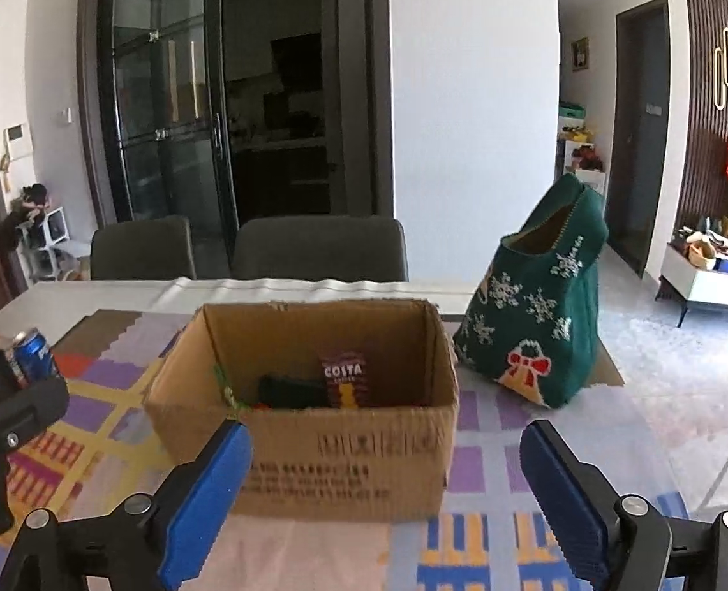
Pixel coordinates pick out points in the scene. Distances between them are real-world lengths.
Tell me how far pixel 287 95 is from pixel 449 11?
8.526ft

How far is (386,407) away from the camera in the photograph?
424 mm

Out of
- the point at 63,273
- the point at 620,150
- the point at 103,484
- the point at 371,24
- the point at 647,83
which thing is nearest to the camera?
the point at 103,484

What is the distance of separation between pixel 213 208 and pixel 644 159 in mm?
3056

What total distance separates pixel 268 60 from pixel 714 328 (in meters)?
4.10

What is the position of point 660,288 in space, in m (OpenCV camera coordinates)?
(1.886, -0.068, 2.000)

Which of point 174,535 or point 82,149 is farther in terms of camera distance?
point 82,149

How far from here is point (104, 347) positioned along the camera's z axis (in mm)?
589

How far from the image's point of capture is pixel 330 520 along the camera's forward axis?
1.020 ft

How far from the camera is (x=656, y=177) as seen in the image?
2217mm

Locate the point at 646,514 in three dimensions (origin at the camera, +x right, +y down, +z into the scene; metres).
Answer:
(0.059, 0.046, 0.057)

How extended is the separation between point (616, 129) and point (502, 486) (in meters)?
3.41

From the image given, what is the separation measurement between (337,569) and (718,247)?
2.45m

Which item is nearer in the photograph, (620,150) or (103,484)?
(103,484)

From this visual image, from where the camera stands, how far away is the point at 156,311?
70.2 centimetres

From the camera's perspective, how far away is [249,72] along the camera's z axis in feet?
10.46

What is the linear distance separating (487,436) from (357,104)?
55.93 inches

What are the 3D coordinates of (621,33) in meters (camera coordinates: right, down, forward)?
(2.063, -2.213, 2.180)

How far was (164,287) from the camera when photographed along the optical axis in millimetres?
802

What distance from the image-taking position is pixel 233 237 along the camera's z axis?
1722 millimetres

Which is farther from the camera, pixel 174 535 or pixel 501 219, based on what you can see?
pixel 501 219

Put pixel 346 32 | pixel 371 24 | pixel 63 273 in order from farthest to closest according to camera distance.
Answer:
pixel 63 273, pixel 346 32, pixel 371 24

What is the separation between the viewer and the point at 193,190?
169.0 centimetres
